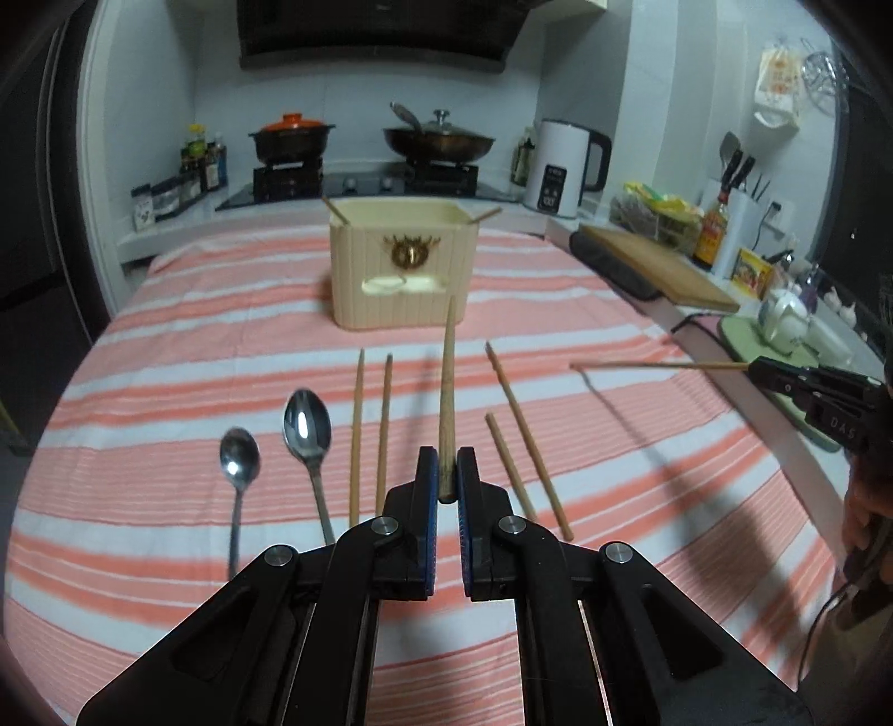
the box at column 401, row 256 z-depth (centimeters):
33.4
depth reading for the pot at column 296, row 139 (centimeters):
66.7
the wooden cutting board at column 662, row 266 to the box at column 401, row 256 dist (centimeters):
47.2
